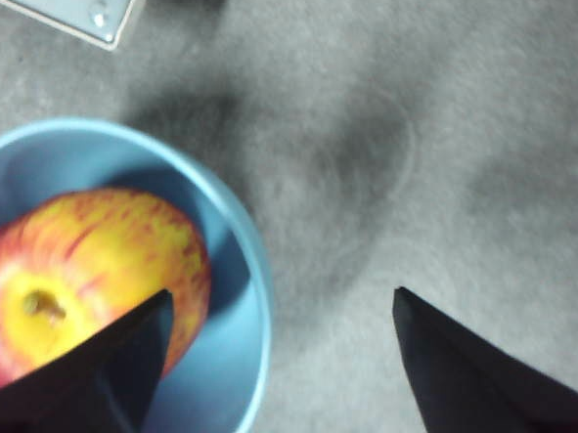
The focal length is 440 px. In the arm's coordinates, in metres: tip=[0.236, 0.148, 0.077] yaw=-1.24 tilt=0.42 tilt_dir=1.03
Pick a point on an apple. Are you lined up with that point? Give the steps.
Apple: at (68, 267)
Going straight down, the gripper lands at: (320, 265)
Error right in the picture ≈ -0.058 m
Error up in the picture ≈ 0.009 m
Picture right, in the arm's axes = (cos(yaw), sin(yaw)) = (cos(-1.24), sin(-1.24)) = (0.325, -0.946)
Picture up, in the arm's axes = (-sin(yaw), cos(yaw)) = (0.946, 0.325)
Move = error right × picture right + error up × picture up = -0.058 × (0.325, -0.946) + 0.009 × (0.946, 0.325) = (-0.010, 0.058) m
New position = tip + move = (0.236, 0.148) + (-0.010, 0.058) = (0.226, 0.206) m
Length of the move = √((-0.010)² + 0.058²) = 0.059 m
Lined up (within 0.02 m)? 0.059 ≥ 0.02, so no
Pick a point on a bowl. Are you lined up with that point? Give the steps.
Bowl: at (211, 394)
Going straight down, the gripper lands at: (320, 265)
Error right in the picture ≈ -0.034 m
Error up in the picture ≈ -0.044 m
Picture right, in the arm's axes = (cos(yaw), sin(yaw)) = (cos(-1.24), sin(-1.24)) = (0.325, -0.946)
Picture up, in the arm's axes = (-sin(yaw), cos(yaw)) = (0.946, 0.325)
Move = error right × picture right + error up × picture up = -0.034 × (0.325, -0.946) + (-0.044) × (0.946, 0.325) = (-0.053, 0.018) m
New position = tip + move = (0.236, 0.148) + (-0.053, 0.018) = (0.183, 0.166) m
Length of the move = √((-0.053)² + 0.018²) = 0.056 m
Lined up (within 0.02 m)? 0.056 ≥ 0.02, so no
